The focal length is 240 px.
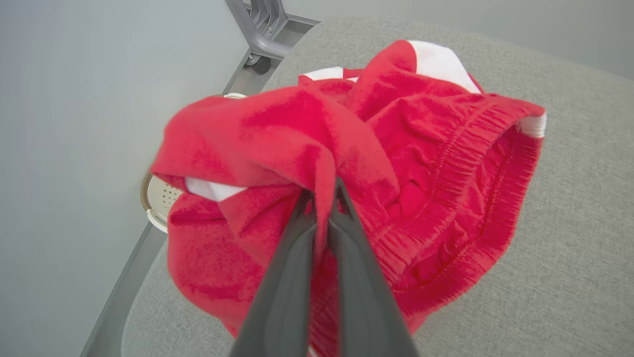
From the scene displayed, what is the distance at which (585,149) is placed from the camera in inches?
7.64

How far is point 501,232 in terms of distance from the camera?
140 millimetres

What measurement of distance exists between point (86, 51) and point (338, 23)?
0.393 meters

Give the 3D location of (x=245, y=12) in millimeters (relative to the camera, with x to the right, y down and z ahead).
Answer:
(-192, -420, 631)

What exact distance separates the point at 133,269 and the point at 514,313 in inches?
28.86

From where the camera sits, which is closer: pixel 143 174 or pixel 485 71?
pixel 485 71

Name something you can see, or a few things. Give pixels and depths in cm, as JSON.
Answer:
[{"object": "garment", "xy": [436, 168], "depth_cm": 12.6}]

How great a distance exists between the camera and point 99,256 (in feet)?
1.598

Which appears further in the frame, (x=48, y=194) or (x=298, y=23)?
(x=298, y=23)

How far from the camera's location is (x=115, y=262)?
0.527 meters

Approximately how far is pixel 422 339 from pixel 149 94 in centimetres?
59.1

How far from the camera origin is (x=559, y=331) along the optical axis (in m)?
0.154

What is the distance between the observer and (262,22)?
74.0 centimetres

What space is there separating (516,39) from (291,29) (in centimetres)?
59.7

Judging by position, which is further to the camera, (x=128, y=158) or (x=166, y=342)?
(x=128, y=158)

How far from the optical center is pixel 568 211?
17.9cm

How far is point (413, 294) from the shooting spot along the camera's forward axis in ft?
0.425

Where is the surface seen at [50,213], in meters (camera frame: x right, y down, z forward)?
(-0.449, 0.074, 0.380)
